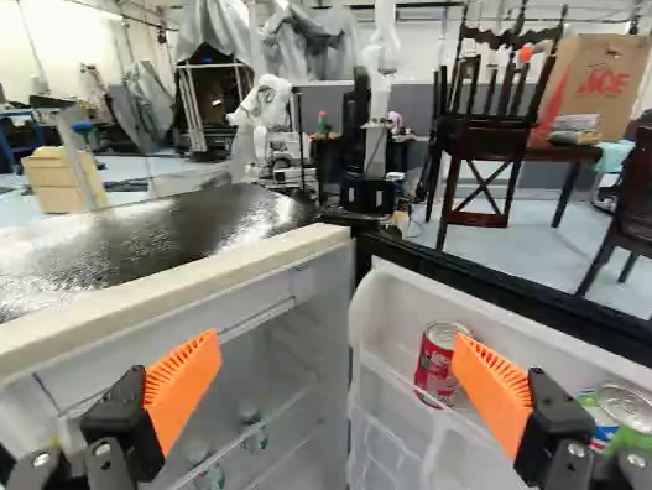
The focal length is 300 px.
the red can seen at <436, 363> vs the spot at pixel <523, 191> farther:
The spot at pixel <523, 191>
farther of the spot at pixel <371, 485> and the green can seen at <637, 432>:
The spot at pixel <371, 485>
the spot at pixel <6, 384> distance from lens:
229 millimetres
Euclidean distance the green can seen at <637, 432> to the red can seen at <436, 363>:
169 millimetres
